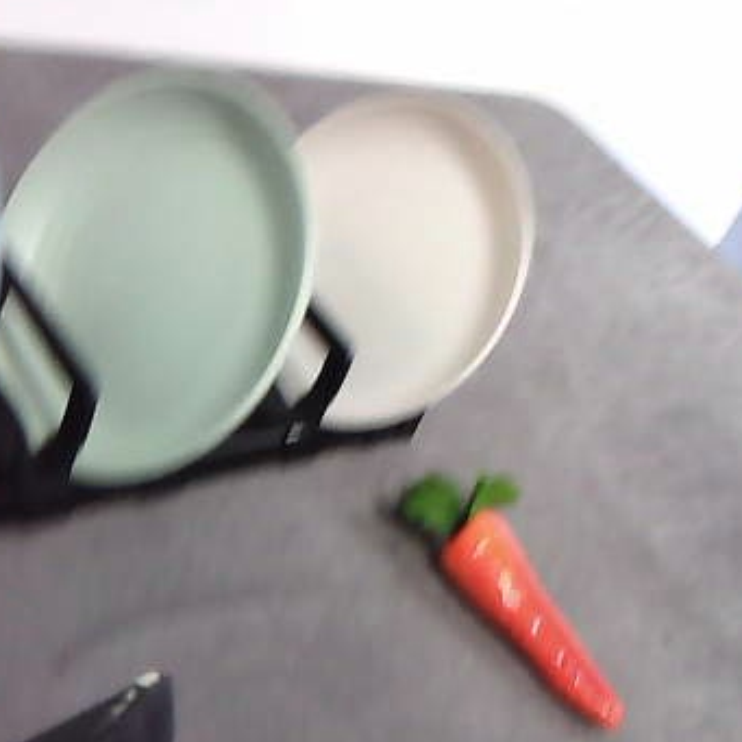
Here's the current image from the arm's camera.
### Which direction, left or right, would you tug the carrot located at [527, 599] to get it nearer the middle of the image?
left

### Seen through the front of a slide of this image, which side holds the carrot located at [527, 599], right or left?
right

